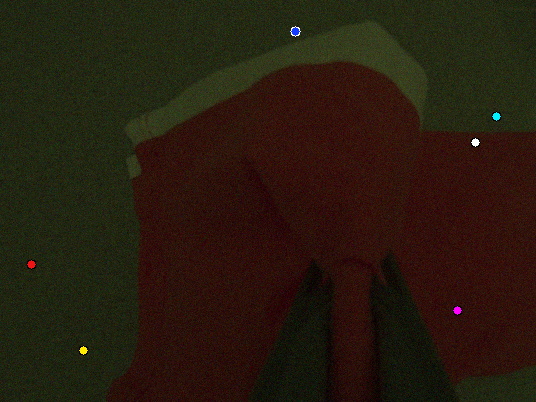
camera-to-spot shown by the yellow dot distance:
20cm
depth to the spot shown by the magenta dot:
18cm
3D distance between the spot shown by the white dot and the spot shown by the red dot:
26cm
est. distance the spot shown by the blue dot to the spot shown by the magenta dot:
21cm
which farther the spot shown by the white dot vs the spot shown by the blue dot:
the spot shown by the blue dot
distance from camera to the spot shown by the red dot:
21cm
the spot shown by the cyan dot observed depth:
22cm
